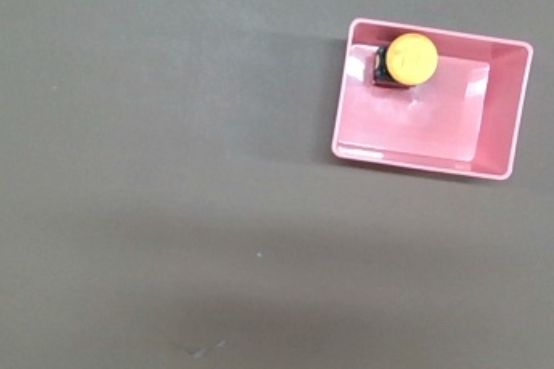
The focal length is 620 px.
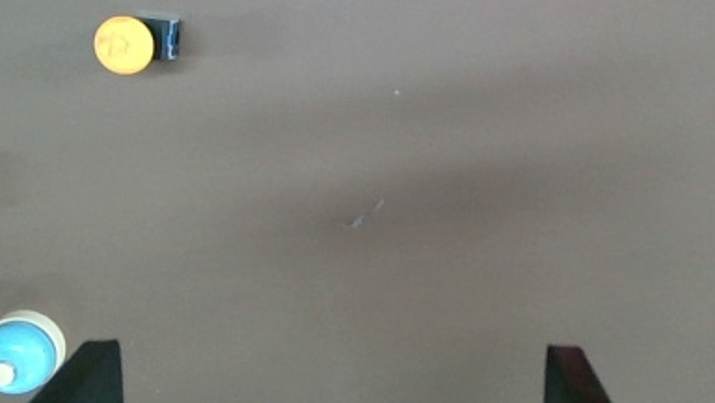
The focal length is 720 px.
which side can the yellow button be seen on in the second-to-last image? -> right
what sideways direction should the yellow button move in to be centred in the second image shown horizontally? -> right
